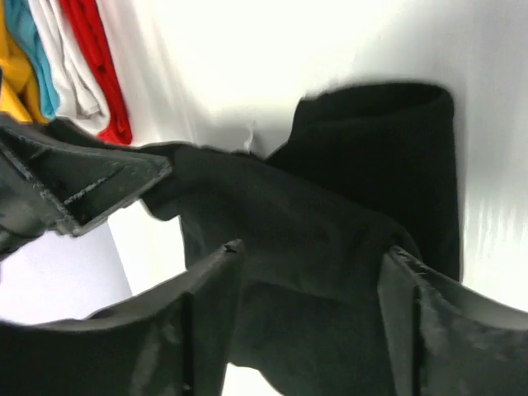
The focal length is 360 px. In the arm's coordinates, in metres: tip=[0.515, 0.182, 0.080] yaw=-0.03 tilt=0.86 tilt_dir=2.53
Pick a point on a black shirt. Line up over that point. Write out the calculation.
Black shirt: at (387, 148)
Spot straight below the gripper: (364, 210)
Error right in the image: about 0.001 m
Error up in the image: about 0.028 m
Image right, in the arm's axes = (cos(yaw), sin(yaw)) = (cos(-0.03), sin(-0.03)) = (1.000, -0.030)
Image up, in the arm's axes = (-sin(yaw), cos(yaw)) = (0.030, 1.000)
Move = error right * image right + error up * image up = 0.001 * (1.000, -0.030) + 0.028 * (0.030, 1.000) = (0.002, 0.028) m
Target = tip + move = (0.515, 0.182) + (0.002, 0.028) = (0.517, 0.210) m
Length of the move = sqrt(0.002^2 + 0.028^2) = 0.028 m
Lined up already (within 0.02 m)? 0.028 >= 0.02, so no
